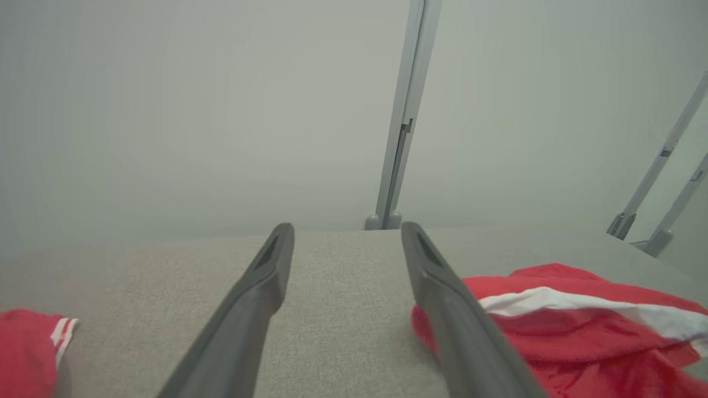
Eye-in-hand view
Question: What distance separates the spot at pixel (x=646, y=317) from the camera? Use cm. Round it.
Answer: around 19 cm

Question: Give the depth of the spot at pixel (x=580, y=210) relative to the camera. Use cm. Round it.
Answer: around 99 cm

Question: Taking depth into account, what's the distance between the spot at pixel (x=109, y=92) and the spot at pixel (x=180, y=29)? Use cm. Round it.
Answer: around 18 cm

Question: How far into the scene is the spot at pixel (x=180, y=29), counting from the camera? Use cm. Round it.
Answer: around 47 cm

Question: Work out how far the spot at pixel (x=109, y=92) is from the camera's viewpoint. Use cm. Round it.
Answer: around 48 cm

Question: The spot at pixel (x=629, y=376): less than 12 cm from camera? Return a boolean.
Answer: false

